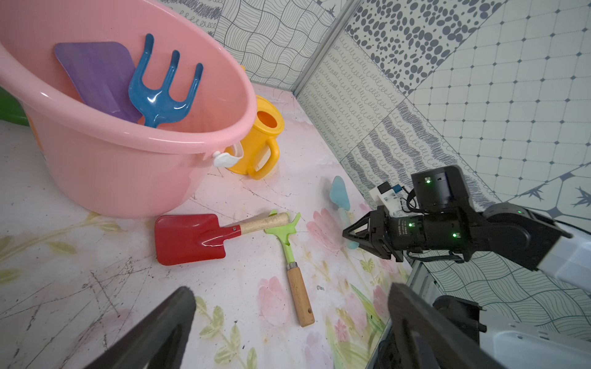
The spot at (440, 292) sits 61.6 cm from the camera.
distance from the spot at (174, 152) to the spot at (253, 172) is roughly 25.2 cm
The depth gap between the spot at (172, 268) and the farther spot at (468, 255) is 4.3 cm.
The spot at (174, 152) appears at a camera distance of 16.2 cm.
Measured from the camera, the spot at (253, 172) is 41.3 cm away.
